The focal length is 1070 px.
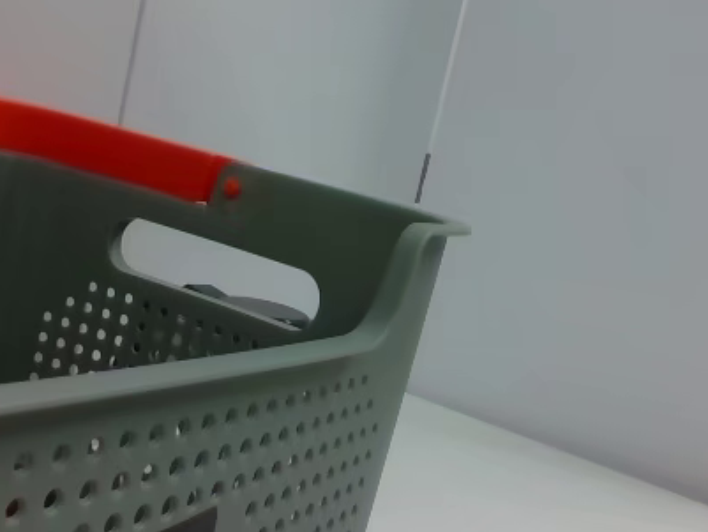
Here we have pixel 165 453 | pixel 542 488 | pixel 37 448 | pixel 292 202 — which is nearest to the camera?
pixel 37 448

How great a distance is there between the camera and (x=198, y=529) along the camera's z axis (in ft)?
0.915

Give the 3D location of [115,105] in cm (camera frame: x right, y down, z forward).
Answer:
(-12.9, -8.7, 58.0)

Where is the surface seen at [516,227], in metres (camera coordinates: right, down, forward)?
(0.133, -0.032, 0.886)

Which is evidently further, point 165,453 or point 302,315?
point 302,315

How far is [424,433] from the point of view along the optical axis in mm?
808

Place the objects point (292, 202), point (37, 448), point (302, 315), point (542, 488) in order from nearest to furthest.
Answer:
1. point (37, 448)
2. point (292, 202)
3. point (302, 315)
4. point (542, 488)

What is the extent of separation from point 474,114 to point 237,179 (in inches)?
18.32

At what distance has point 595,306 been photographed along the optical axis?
0.862 metres

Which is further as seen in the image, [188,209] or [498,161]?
[498,161]

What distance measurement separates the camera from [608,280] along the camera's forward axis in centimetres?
85.7

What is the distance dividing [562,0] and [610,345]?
0.904 feet

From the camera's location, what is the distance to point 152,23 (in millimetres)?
590

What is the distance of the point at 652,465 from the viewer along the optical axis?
33.45 inches

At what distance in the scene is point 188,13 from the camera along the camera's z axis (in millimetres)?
612

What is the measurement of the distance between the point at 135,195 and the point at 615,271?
1.572 ft

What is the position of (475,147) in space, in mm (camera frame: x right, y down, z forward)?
(101, -99, 897)

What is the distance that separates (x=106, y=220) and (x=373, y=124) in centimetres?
37.1

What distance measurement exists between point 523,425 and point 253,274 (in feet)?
0.946

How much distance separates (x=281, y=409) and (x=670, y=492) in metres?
0.588

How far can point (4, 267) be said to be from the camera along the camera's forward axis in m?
0.499

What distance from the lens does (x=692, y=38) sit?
0.821 meters

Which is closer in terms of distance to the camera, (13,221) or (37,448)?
(37,448)
